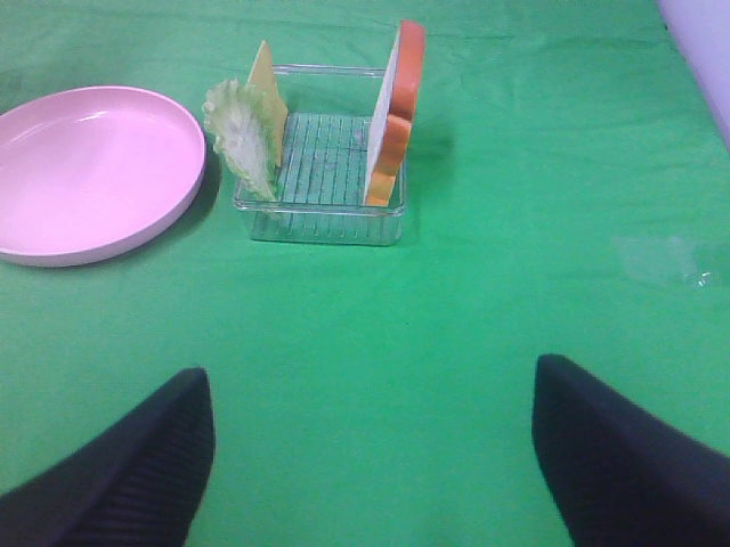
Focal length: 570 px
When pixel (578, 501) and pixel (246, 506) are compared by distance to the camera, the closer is pixel (578, 501).
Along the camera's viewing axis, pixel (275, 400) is 14.8 inches out.
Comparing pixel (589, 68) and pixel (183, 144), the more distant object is pixel (589, 68).
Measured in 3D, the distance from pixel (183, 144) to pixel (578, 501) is 19.3 inches.
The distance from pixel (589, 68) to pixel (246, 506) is 22.3 inches.
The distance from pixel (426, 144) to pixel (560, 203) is 5.4 inches.
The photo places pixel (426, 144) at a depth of 21.7 inches.
